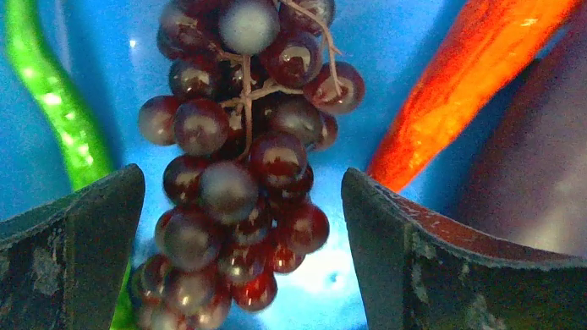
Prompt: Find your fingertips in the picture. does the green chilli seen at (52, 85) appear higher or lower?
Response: Higher.

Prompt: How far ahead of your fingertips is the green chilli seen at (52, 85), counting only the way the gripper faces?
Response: 2.8 centimetres.

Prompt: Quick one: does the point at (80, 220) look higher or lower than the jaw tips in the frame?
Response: Lower.

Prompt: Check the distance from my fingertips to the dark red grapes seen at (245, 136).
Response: 2.7 centimetres.

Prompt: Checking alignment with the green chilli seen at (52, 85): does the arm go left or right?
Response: Left.

